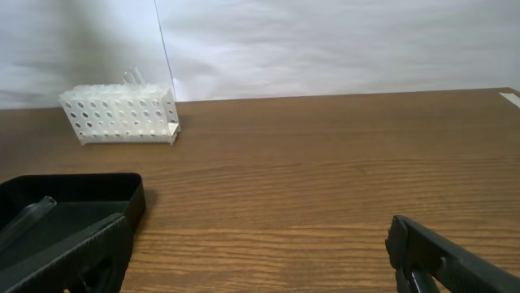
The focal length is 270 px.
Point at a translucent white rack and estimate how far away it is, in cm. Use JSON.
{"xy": [118, 113], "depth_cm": 45.1}
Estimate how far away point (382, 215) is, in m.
0.31
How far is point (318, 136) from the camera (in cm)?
47.0
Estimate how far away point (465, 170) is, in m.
0.37
